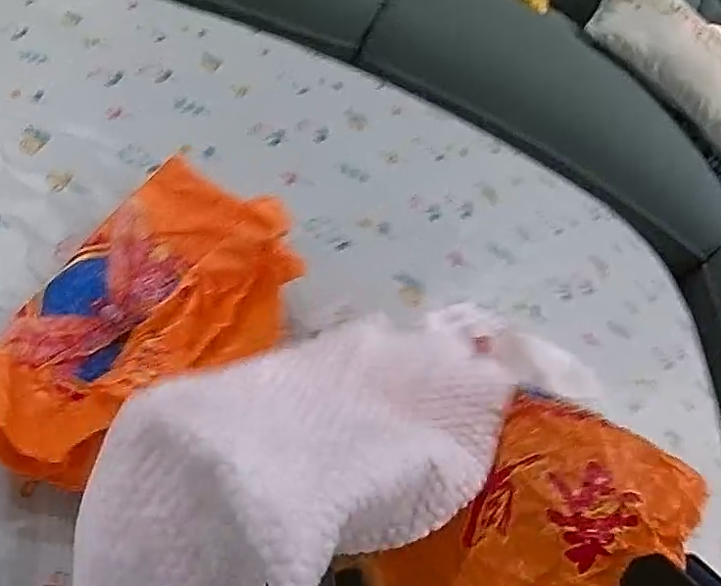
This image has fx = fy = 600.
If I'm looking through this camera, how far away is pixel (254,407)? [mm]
It's about 134 millimeters away.

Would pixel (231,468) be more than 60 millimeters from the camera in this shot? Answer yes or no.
Yes

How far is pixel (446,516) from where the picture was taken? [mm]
Estimated at 154 millimeters.

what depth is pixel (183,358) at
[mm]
Approximately 196 millimeters.

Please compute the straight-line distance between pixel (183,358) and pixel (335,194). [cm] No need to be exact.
15 centimeters or so.

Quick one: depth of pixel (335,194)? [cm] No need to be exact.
Depth: 32 centimeters.

